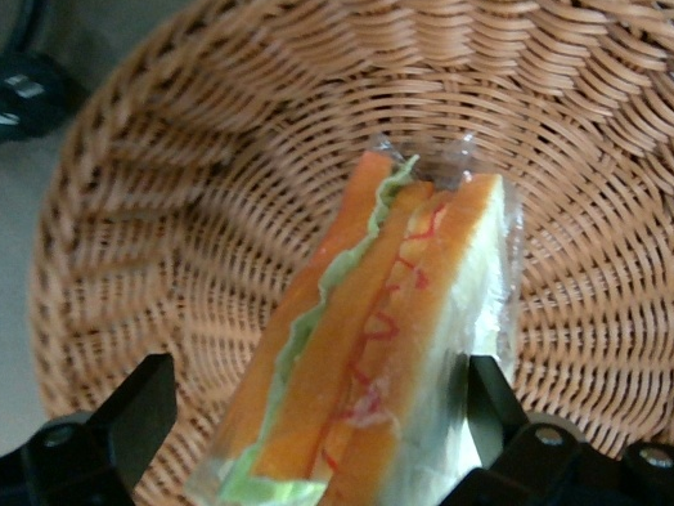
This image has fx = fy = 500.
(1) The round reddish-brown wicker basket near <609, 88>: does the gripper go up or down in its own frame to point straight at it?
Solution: Up
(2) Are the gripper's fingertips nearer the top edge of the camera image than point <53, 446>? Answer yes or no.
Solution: Yes
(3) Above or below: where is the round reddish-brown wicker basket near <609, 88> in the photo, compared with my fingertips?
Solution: Above
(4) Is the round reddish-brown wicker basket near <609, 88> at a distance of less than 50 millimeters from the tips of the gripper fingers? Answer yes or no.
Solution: No
